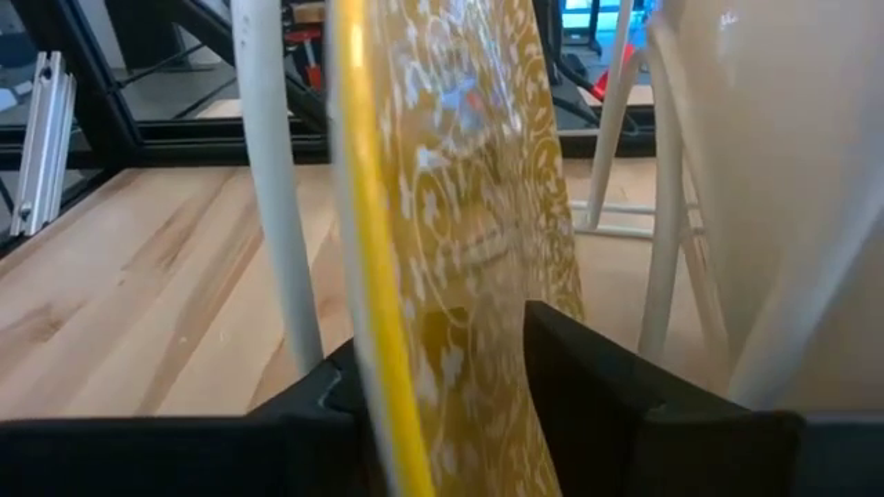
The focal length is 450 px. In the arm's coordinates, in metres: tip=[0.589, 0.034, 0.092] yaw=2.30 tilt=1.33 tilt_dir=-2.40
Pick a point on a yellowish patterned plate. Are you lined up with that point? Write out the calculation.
Yellowish patterned plate: at (470, 180)
Going straight down, the gripper lands at: (483, 319)
Gap right in the image ≈ -0.001 m
Gap up in the image ≈ 0.013 m
Image right, in the arm's axes = (cos(yaw), sin(yaw)) = (cos(2.30), sin(2.30)) = (-0.666, 0.746)
Image up, in the arm's axes = (-sin(yaw), cos(yaw)) = (-0.746, -0.666)
Move = gap right × image right + gap up × image up = -0.001 × (-0.666, 0.746) + 0.013 × (-0.746, -0.666) = (-0.009, -0.009) m
Target = tip + move = (0.589, 0.034) + (-0.009, -0.009) = (0.580, 0.025) m
Length of the move = √((-0.009)² + (-0.009)²) = 0.013 m
Lined up (within 0.02 m)? 0.013 < 0.02, so yes
